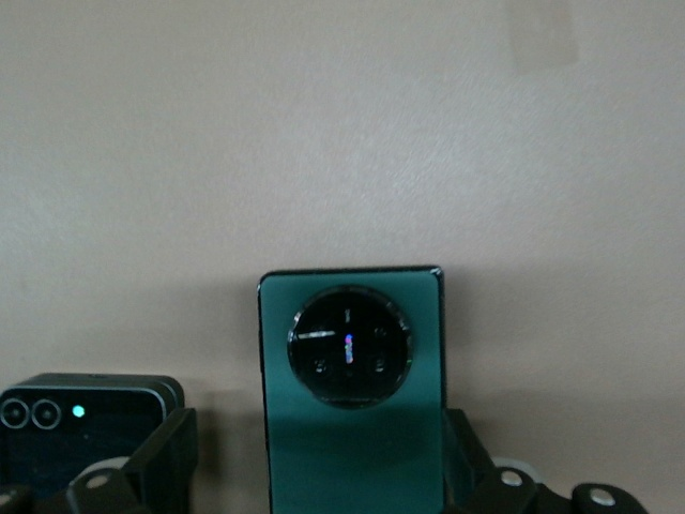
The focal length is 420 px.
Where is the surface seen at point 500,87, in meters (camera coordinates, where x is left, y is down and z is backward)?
(-0.057, -0.065, -0.153)

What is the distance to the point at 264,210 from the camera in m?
0.164

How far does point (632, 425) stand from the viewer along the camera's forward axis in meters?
0.156

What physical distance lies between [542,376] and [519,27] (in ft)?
0.429

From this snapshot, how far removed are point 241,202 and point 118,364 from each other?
0.086 meters

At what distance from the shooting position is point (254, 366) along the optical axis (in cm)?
16.8

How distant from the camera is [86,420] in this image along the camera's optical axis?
0.524ft

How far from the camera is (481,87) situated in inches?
6.04

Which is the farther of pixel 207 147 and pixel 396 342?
pixel 207 147

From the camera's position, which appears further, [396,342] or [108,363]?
[108,363]

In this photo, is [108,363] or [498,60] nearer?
[498,60]

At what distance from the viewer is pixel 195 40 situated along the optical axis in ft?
0.528

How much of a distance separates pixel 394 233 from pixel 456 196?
2.7 centimetres

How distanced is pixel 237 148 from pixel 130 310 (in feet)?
0.263

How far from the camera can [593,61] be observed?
0.490 ft

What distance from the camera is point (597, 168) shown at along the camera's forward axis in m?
0.152

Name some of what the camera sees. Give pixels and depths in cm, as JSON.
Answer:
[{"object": "small black phone", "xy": [91, 420], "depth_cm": 16.0}, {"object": "green phone", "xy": [353, 428], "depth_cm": 14.7}]

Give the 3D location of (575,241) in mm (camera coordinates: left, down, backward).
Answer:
(-86, -8, -154)
